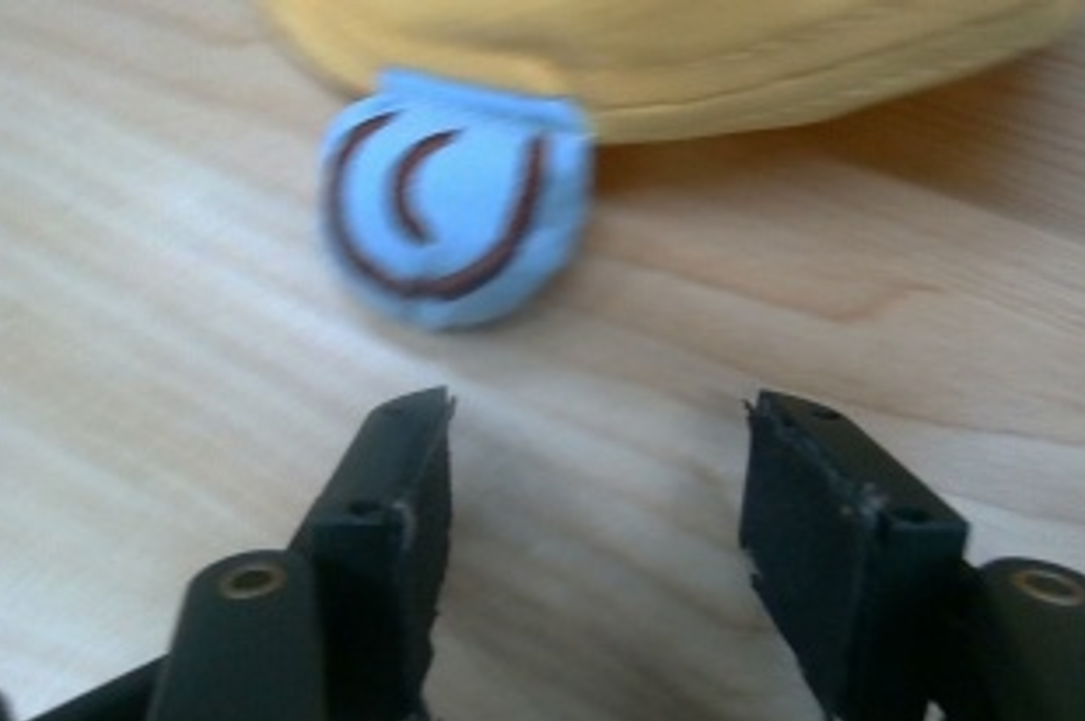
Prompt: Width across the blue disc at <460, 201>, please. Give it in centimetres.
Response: 4.1 centimetres.

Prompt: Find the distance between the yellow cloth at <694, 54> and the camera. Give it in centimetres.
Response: 9.3 centimetres.

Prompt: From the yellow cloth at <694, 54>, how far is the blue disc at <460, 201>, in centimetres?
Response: 3.7 centimetres.

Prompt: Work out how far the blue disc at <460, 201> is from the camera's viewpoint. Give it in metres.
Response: 0.110 metres.

